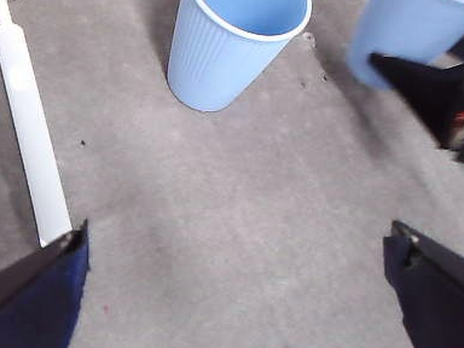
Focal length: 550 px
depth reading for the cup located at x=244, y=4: 15.8 in
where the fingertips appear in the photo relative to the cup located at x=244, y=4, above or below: Below
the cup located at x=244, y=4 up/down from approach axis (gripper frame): Up: 0.7 in
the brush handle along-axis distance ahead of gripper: 7.7 in
